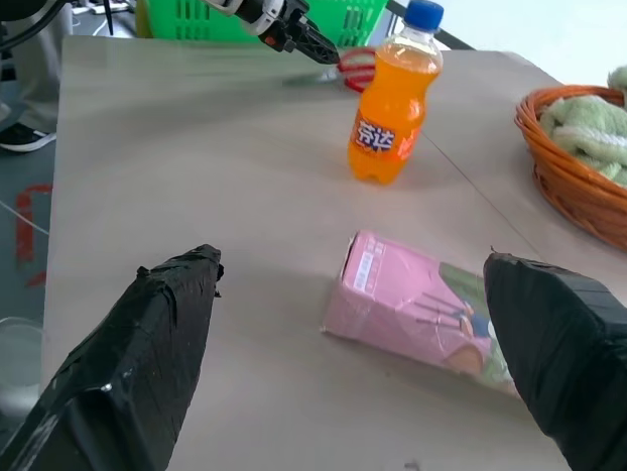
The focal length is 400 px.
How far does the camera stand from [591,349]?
64 mm

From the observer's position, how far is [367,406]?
23.4cm

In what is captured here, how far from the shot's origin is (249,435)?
8.24 inches

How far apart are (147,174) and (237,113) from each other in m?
0.14

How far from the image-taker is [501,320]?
92 mm

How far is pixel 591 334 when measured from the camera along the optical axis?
0.06 metres

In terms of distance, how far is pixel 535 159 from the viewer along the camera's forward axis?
412 mm

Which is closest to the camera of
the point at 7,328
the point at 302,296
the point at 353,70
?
the point at 302,296

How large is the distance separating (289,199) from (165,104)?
0.630 ft

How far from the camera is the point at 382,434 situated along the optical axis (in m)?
0.22

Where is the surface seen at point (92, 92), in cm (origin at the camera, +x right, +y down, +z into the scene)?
(-23.7, -15.3, 42.1)

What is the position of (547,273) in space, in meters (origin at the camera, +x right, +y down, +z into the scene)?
(0.046, 0.007, 0.077)

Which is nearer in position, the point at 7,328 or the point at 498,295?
the point at 498,295

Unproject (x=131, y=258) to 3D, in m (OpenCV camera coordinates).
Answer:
(-0.128, 0.016, 0.278)

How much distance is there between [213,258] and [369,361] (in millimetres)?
186

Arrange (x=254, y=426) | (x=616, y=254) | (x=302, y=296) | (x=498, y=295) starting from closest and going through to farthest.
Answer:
(x=498, y=295)
(x=254, y=426)
(x=302, y=296)
(x=616, y=254)

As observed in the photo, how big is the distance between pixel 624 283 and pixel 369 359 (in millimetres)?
265

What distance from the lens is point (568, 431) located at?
70 mm

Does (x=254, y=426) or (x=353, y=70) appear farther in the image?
(x=353, y=70)

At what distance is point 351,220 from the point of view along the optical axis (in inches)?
13.72

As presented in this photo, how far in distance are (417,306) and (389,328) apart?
20mm

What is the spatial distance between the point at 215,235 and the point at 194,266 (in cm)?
22.7
